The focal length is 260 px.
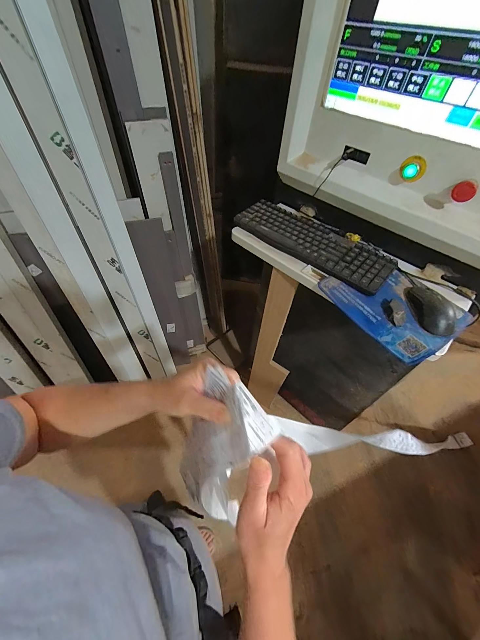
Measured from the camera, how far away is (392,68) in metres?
0.452

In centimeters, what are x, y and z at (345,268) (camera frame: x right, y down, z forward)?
(22.3, -10.9, 54.3)

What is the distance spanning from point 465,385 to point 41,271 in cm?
248.1

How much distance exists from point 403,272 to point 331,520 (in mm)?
1269

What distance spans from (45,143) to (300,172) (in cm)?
86.8

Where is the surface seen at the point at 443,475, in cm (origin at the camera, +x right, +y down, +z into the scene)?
(104.3, 79.7, 131.4)

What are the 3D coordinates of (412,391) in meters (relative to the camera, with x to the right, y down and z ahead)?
(1.112, 0.460, 1.655)

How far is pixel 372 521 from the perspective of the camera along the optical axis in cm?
119.7

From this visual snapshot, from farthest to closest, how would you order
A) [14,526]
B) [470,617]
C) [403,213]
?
[470,617]
[403,213]
[14,526]

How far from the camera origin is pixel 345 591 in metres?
1.014

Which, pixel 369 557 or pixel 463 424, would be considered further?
pixel 463 424

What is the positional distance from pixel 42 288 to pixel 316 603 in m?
1.737

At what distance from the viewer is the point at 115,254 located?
105.1 centimetres

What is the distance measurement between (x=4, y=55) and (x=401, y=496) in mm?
2231

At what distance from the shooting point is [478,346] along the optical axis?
1843mm

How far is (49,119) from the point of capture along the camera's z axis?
0.780 m

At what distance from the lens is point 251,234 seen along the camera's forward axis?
0.653 meters

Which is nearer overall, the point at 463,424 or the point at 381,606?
the point at 381,606

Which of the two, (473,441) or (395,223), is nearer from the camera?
(395,223)

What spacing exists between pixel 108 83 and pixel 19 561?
1.242 meters

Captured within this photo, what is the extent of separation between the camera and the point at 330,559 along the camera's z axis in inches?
43.67

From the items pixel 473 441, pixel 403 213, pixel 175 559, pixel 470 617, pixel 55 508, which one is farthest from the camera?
pixel 473 441

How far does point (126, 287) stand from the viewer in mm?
1133
